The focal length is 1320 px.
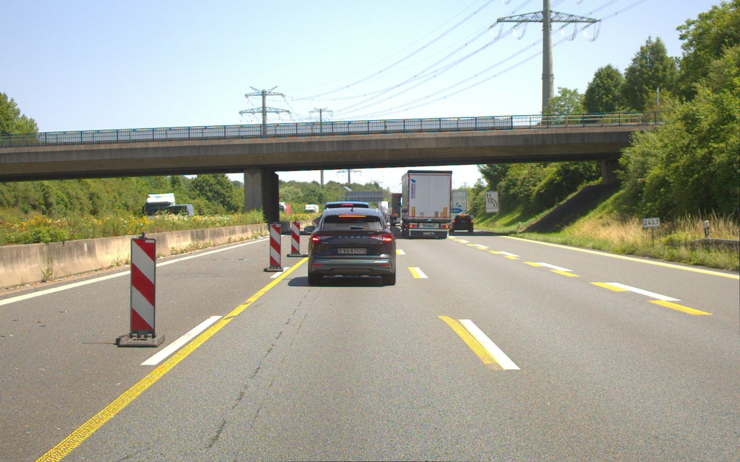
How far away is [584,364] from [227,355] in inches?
145

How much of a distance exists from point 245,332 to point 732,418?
7798 mm

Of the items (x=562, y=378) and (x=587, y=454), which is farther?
(x=562, y=378)

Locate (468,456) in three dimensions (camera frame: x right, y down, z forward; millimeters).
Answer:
(631, 1431, 8278)

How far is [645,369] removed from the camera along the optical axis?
42.5ft

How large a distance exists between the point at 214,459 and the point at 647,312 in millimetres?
13468

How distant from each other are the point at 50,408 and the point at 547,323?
372 inches

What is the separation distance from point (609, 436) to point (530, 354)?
5.22 metres

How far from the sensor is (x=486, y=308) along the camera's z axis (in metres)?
20.7

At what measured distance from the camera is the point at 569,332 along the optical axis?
16.9 metres

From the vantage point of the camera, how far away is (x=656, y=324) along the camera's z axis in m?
18.1

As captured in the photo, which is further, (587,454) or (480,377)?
(480,377)

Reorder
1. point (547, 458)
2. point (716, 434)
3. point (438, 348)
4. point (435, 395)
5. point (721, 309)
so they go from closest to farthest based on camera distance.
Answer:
point (547, 458) < point (716, 434) < point (435, 395) < point (438, 348) < point (721, 309)

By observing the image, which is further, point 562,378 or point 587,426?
point 562,378

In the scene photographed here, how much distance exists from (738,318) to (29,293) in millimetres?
11990

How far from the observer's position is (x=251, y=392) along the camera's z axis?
10995 millimetres

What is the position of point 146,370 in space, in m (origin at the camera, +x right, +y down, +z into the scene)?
(-2.08, 1.36, 12.45)

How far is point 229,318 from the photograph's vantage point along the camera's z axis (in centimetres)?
1833

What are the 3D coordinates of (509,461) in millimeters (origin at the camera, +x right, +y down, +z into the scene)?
(860, 1414, 7982)

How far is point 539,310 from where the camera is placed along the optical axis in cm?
2091

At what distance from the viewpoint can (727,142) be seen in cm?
5278

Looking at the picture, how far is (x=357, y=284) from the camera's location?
27.1 m

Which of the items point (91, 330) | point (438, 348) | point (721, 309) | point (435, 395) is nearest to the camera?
point (435, 395)
